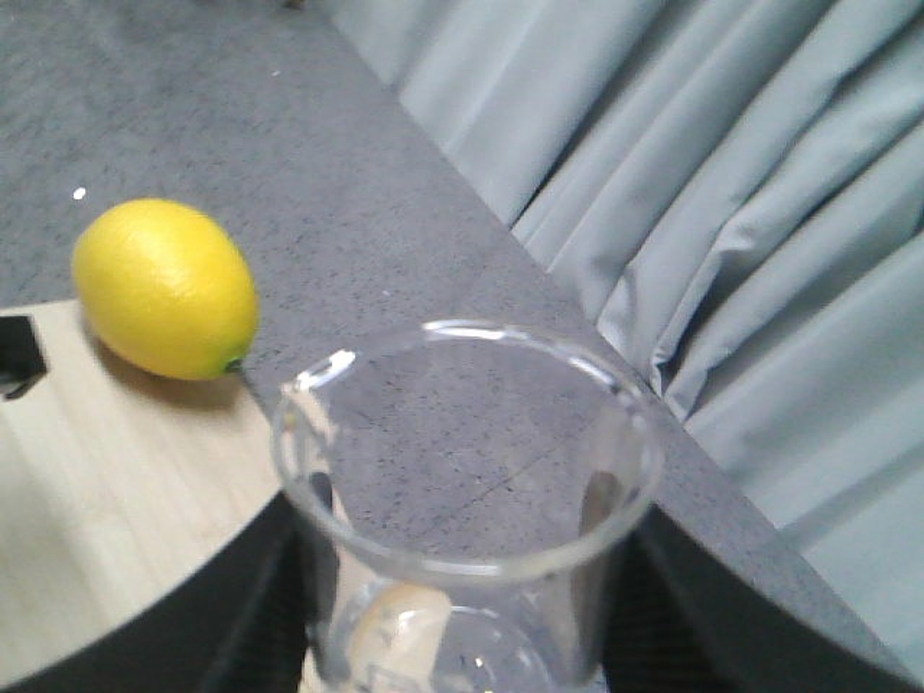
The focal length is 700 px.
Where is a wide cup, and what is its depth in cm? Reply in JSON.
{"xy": [482, 519], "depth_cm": 12.2}
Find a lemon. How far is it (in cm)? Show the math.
Pixel: (162, 277)
Opposite edges: (96, 219), (239, 362)
Size in pixels = sqrt((239 - 96)^2 + (362 - 219)^2) = 202 px
Physical size: about 8.1 cm
Depth = focal length * physical size / size in pixels = 700 * 8.1 / 202 = 28.1 cm
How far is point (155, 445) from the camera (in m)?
0.291
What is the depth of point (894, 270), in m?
0.458
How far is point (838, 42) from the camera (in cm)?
44.7
